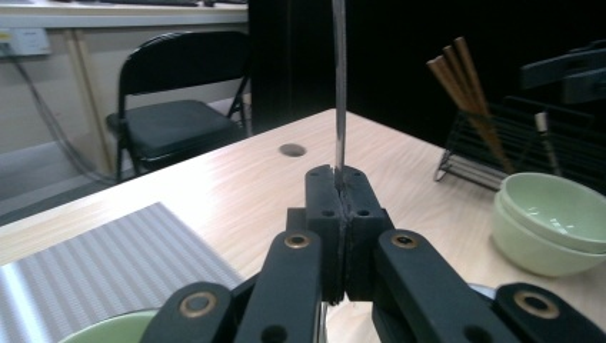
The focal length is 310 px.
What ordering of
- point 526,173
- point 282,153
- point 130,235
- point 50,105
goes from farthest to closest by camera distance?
point 50,105 > point 282,153 > point 526,173 > point 130,235

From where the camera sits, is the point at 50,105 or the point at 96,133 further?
the point at 96,133

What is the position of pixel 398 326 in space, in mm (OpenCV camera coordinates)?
(21, 34, 67)

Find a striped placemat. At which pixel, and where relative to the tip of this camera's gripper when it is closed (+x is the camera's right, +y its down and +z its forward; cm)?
(107,272), offset (-20.9, 9.6, 20.0)

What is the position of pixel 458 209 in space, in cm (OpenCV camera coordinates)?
(23.3, 5.7, 46.6)

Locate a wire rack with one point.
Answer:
[500,162]

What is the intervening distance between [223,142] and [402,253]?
112.1cm

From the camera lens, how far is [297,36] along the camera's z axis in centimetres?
152.4

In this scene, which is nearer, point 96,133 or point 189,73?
point 189,73

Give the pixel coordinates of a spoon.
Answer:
(339,86)

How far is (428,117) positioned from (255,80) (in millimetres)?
842

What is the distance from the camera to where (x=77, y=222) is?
366 millimetres

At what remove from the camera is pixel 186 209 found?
1.326 feet

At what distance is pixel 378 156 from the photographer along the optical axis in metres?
0.581

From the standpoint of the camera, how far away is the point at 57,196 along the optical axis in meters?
1.380

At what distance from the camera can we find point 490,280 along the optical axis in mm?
355

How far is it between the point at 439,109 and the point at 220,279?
1102 millimetres

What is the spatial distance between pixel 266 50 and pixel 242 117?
0.465 meters

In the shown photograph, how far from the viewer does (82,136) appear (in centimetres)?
133.8

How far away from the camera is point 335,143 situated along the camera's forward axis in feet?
1.994
